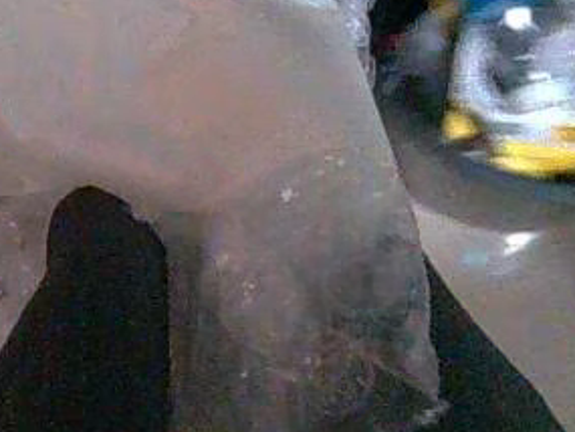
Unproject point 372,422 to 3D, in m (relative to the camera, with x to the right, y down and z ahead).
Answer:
(0.006, 0.016, 0.068)

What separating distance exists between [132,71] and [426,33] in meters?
0.486

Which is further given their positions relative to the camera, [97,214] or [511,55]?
[511,55]

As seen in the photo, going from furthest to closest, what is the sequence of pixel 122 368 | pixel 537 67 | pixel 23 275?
pixel 537 67 > pixel 23 275 > pixel 122 368

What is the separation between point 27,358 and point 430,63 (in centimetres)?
50.6

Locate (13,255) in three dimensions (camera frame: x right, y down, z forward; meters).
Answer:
(-0.037, 0.005, 0.107)

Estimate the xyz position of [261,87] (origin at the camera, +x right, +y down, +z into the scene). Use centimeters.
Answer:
(-0.3, -1.3, 8.0)

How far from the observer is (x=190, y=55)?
0.082 m

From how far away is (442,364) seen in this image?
6.7 centimetres

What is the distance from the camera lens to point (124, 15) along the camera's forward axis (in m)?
0.083

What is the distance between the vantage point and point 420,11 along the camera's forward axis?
577mm

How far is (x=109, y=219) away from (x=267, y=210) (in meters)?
0.016

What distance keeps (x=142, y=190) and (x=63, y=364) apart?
2.7cm

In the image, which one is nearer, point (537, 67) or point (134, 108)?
point (134, 108)

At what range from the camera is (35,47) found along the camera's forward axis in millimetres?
86

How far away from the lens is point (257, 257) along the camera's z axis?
78 mm

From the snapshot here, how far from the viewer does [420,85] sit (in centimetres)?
55.5

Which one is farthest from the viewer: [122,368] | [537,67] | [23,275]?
[537,67]

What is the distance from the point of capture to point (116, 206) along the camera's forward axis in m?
0.085

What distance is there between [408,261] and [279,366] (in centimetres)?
1.5

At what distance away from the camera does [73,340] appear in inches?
2.66
